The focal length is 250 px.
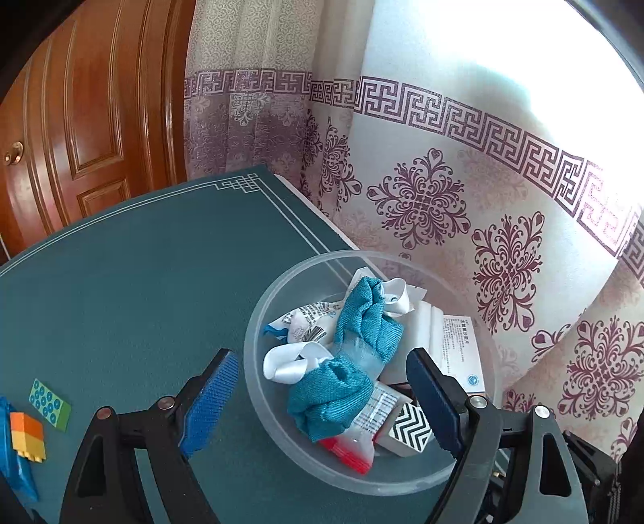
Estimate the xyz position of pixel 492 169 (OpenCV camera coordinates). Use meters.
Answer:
(0.188, -0.126, 0.208)

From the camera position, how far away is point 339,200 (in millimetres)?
333

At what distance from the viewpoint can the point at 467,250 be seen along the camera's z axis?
0.27 meters

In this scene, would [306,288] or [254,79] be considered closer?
[306,288]

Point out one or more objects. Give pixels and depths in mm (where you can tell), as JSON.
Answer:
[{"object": "clear round bowl", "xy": [261, 307]}, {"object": "orange brick", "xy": [26, 438]}, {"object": "green studded brick", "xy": [49, 404]}, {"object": "teal table mat", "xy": [140, 281], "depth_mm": 224}]

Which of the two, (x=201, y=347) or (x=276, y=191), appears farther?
(x=276, y=191)

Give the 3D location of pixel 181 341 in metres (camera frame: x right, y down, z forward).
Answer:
(-0.128, 0.052, 0.192)

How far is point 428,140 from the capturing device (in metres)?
0.23

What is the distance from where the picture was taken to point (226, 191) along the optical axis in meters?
0.38

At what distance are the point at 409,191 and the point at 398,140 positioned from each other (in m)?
0.07

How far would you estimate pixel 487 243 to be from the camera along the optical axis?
0.24 m

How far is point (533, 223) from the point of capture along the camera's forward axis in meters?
0.17

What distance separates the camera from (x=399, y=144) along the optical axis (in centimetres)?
24.1

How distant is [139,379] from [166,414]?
0.479 feet

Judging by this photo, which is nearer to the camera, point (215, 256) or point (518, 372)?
point (518, 372)

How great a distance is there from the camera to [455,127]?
0.22 m

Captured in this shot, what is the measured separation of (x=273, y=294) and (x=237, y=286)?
0.07 m

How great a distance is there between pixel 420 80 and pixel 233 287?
11.92 inches
